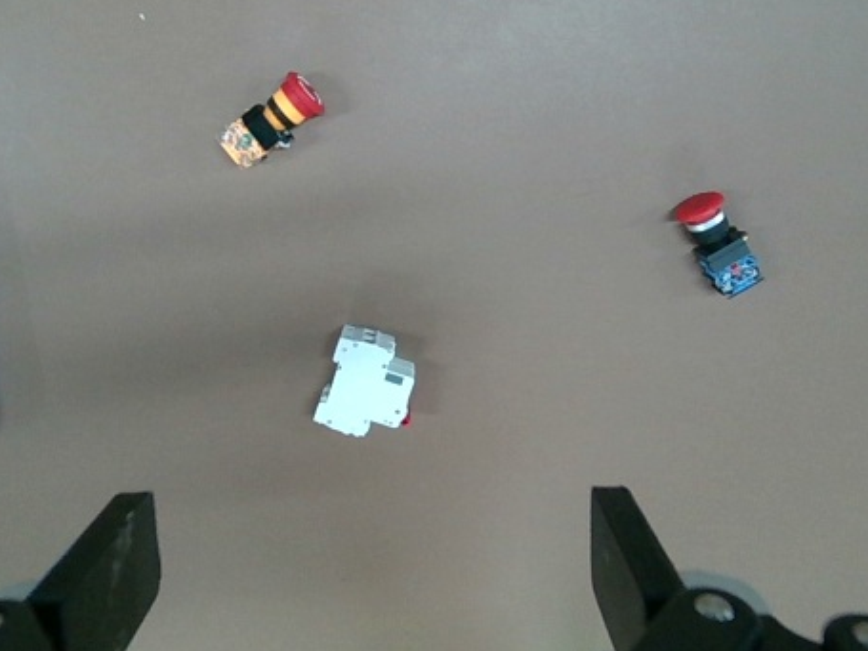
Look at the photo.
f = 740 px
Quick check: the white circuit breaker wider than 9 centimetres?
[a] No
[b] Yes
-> a
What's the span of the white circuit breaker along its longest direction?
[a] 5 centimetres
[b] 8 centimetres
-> b
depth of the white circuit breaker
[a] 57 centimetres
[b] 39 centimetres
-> a
